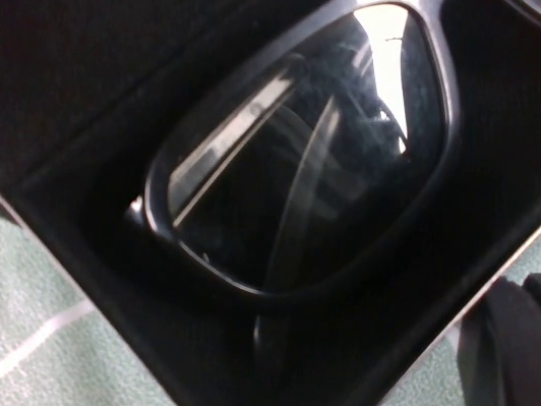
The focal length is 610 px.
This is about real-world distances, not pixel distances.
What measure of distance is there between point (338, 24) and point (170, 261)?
1.79 inches

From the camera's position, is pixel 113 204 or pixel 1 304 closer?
pixel 113 204

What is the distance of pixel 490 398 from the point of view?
7.2 centimetres

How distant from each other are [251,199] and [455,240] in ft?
0.10

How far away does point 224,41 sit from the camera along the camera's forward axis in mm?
97

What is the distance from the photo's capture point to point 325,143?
98mm

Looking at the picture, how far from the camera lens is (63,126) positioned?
9.1cm

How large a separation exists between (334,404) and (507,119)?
0.176 feet

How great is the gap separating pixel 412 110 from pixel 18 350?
0.09 metres

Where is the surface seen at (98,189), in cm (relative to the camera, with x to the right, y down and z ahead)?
(-2.6, -0.2, 9.3)

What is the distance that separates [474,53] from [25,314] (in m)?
0.10

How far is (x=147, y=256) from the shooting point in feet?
0.30

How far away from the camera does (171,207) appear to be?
3.64 inches

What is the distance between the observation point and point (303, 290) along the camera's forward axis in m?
0.10

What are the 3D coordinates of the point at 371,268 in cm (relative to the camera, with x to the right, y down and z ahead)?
(1.6, 1.0, 9.6)

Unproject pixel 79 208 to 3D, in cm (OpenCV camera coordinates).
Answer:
(-2.8, 0.1, 9.2)

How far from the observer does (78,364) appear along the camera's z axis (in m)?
0.12

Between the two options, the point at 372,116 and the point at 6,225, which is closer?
the point at 372,116

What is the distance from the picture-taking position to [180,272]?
0.09 metres

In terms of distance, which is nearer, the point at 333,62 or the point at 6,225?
the point at 333,62
